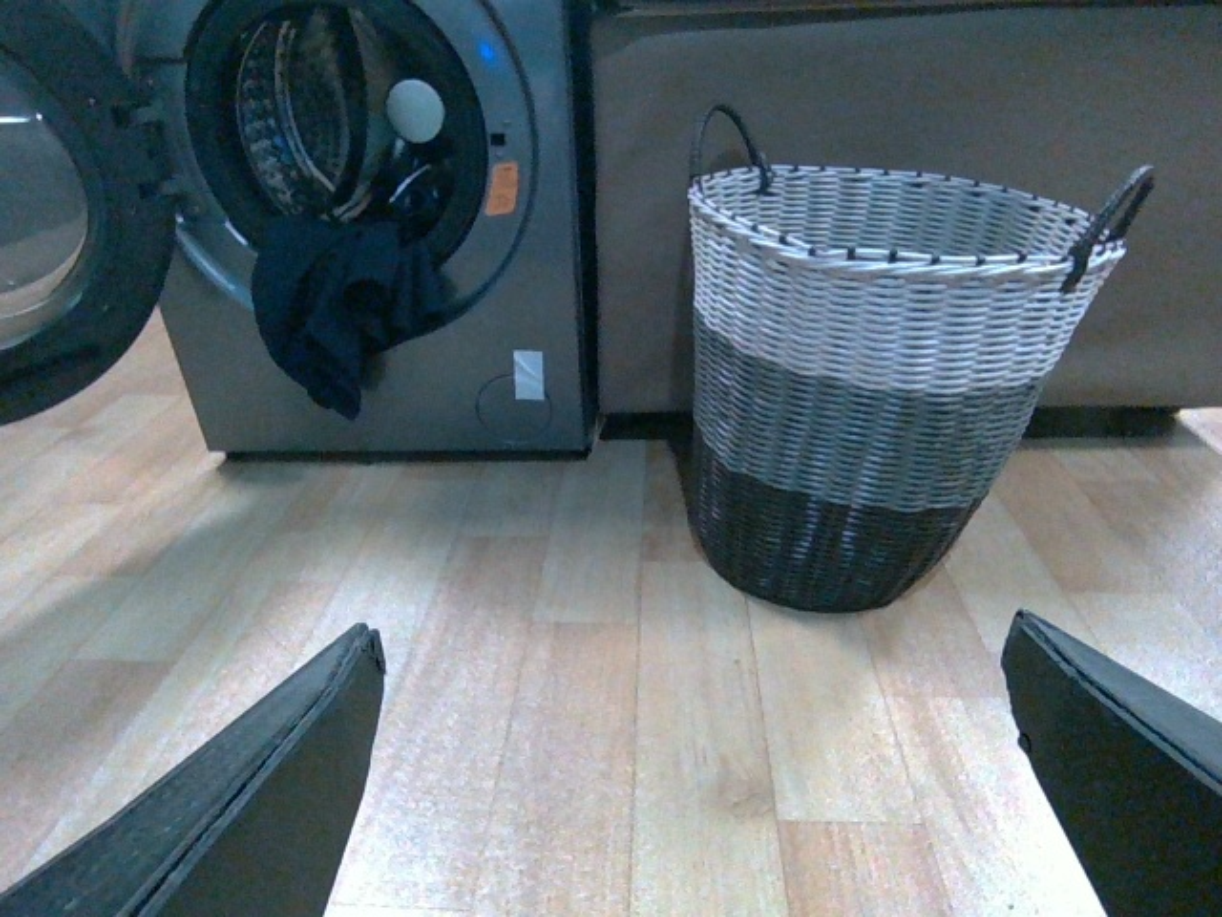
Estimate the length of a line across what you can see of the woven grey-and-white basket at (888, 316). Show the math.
Actual span ≈ 53.4 cm
Edges: (857, 608), (922, 173)
Apparent span = √((922 − 857)² + (608 − 173)²) = 440 px
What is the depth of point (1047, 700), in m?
0.092
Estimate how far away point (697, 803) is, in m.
0.680
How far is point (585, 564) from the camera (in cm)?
98.8
